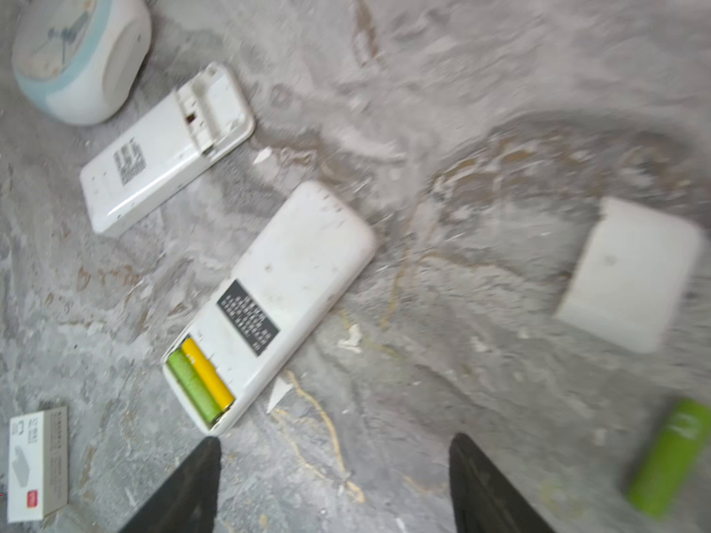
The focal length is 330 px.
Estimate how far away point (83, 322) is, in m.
0.23
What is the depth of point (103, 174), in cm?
21.8
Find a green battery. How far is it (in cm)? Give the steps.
Pixel: (687, 429)
Opposite edges: (639, 510), (703, 405)
Apparent span = sqrt((703 - 639)^2 + (510 - 405)^2) = 123 px
True span ≈ 4.3 cm
Depth = focal length * true span / apparent span = 330 * 4.3 / 123 = 11.5 cm
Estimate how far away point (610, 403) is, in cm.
13.2
